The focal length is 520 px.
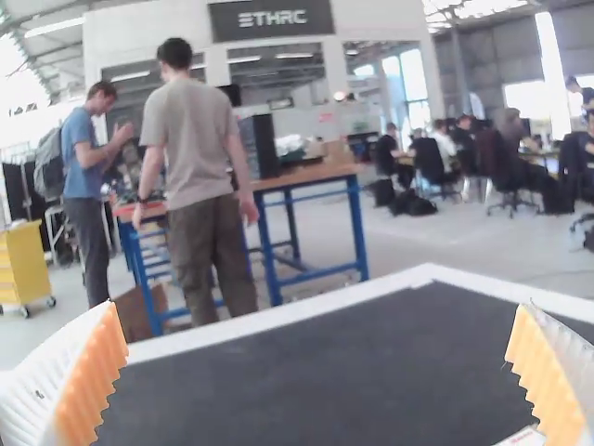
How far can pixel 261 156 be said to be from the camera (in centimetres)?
319.1

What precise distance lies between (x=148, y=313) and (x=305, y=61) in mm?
4823

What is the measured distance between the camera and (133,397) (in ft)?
2.63

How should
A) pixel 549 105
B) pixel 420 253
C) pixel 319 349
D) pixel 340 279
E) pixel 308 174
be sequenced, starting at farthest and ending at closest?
pixel 549 105
pixel 420 253
pixel 340 279
pixel 308 174
pixel 319 349

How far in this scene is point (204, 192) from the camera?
2.38 meters

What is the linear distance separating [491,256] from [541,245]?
55.9cm

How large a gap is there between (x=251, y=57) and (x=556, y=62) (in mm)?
4434

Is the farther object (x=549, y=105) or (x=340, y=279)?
(x=549, y=105)

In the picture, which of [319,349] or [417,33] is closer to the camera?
[319,349]

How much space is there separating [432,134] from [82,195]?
545.1 centimetres

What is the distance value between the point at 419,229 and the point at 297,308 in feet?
16.16

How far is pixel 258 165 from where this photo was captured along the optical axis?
3.20 m

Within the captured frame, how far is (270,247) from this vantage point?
3245mm

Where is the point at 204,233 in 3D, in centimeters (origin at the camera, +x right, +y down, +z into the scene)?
(-54.1, 0.5, 236.3)

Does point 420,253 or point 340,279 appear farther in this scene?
point 420,253

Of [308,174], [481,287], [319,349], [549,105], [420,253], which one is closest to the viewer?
[319,349]

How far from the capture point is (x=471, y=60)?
7.51 metres

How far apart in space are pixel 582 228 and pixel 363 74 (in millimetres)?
4388

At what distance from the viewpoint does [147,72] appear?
564.6cm

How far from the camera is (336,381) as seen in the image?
2.595 ft

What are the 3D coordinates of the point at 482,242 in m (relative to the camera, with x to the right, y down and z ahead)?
(1.616, 0.095, 4.904)

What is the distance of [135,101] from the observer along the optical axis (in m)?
5.69

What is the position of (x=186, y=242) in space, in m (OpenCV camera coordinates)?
(-0.622, 0.044, 2.320)
